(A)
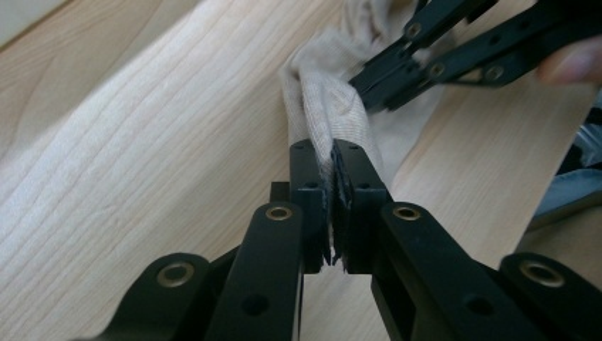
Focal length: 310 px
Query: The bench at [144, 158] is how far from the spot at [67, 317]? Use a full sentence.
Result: The spot at [67, 317] and the bench at [144, 158] are 0.075 m apart.
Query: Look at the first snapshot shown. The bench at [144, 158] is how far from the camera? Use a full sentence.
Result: The estimated depth of the bench at [144, 158] from the camera is 0.150 m.
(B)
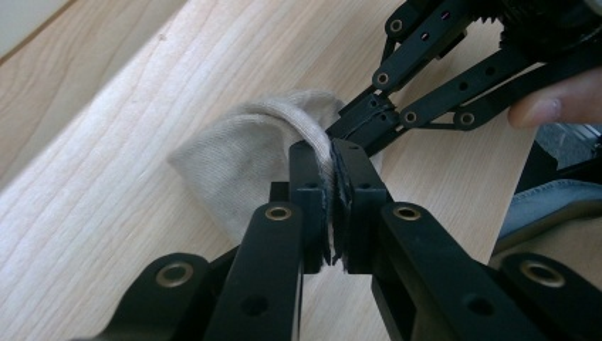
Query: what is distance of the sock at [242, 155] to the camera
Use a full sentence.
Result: The sock at [242, 155] is at a depth of 0.124 m.
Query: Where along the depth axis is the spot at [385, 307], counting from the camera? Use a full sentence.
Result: Seen from the camera, the spot at [385, 307] lies at a depth of 0.073 m.
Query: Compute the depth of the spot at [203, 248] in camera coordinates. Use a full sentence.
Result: Along the camera's viewing axis, the spot at [203, 248] is 0.152 m out.
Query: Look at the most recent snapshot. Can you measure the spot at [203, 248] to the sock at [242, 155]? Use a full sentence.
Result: The distance separating the spot at [203, 248] and the sock at [242, 155] is roughly 0.058 m.
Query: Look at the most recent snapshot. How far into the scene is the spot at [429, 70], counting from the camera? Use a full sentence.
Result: The z-distance from the camera to the spot at [429, 70] is 0.210 m.
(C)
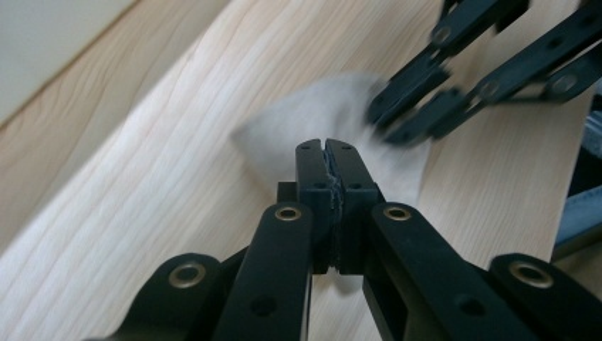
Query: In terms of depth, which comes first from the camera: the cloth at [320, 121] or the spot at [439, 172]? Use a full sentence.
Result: The cloth at [320, 121] and the spot at [439, 172] differ in depth, and the closer of them is the cloth at [320, 121].
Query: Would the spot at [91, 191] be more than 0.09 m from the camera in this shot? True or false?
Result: true
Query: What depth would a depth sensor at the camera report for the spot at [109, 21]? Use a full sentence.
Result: The picture puts the spot at [109, 21] at a depth of 0.168 m.
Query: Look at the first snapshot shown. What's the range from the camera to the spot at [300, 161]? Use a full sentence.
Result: The distance from the camera to the spot at [300, 161] is 0.097 m.
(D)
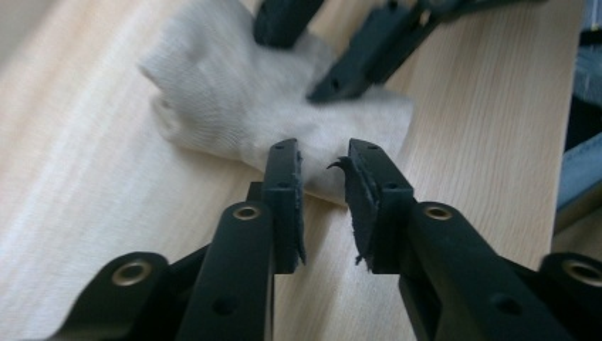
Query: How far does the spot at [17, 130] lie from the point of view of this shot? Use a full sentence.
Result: Along the camera's viewing axis, the spot at [17, 130] is 0.116 m out.
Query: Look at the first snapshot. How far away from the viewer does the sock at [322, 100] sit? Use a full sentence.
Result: The z-distance from the camera to the sock at [322, 100] is 0.128 m.
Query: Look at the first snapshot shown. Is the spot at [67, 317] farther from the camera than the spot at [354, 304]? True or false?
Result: false
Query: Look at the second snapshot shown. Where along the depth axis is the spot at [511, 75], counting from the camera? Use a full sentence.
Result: The range from the camera to the spot at [511, 75] is 0.117 m.
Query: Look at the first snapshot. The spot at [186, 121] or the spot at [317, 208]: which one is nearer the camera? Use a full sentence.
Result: When the spot at [186, 121] and the spot at [317, 208] are compared by distance to the camera, the closer is the spot at [317, 208].
